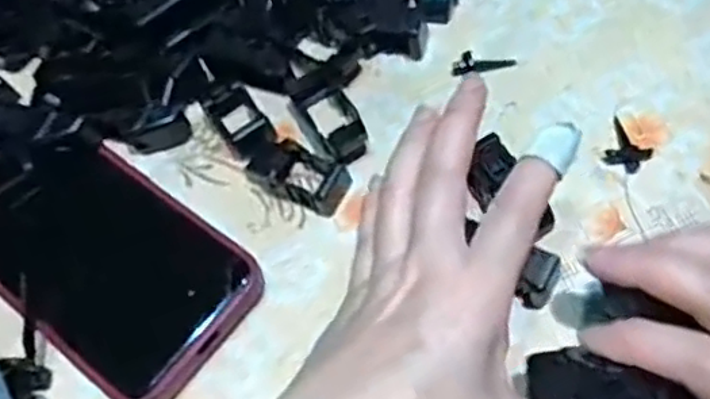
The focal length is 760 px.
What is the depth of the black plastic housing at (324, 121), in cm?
36.9
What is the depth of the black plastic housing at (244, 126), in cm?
37.2
